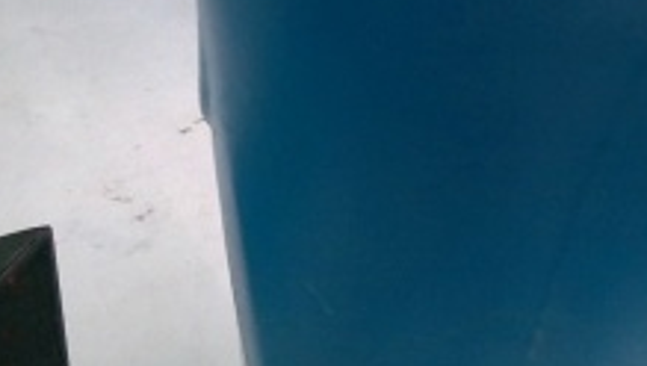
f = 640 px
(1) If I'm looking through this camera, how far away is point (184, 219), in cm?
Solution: That's 23.1cm.
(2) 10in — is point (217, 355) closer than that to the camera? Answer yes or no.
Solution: Yes
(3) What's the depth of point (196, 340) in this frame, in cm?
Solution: 19.1cm or so.
